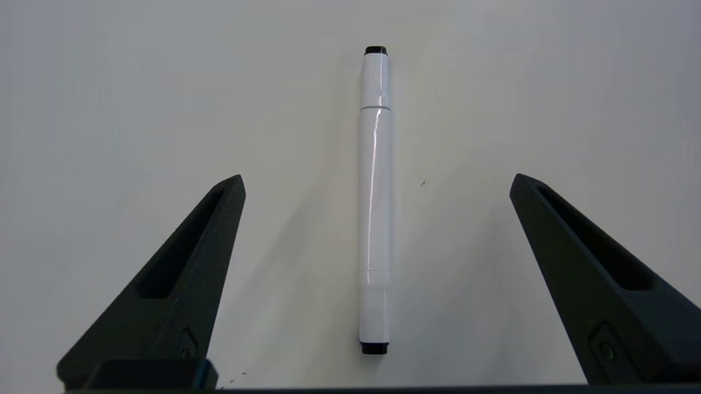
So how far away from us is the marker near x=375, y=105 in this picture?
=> 17.9 cm or so.
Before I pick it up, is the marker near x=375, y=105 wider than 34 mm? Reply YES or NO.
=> NO
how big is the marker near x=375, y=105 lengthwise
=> close to 15.3 cm
